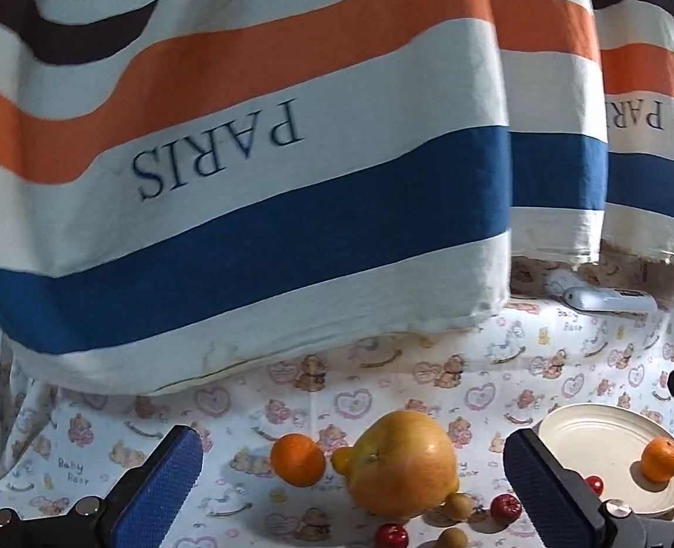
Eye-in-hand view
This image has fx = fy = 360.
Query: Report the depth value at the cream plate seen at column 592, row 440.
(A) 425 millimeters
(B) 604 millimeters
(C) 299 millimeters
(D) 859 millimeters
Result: C
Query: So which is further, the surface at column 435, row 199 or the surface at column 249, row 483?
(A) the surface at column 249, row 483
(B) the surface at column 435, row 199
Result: A
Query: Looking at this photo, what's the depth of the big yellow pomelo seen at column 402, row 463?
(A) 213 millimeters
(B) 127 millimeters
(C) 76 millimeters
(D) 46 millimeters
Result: A
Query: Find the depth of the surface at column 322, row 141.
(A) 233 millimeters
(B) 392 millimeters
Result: A
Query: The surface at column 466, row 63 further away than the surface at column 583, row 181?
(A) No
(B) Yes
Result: A
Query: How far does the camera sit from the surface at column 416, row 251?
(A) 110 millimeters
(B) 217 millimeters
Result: B
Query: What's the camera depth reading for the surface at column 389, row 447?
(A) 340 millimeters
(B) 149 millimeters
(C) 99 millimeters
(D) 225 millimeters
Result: D
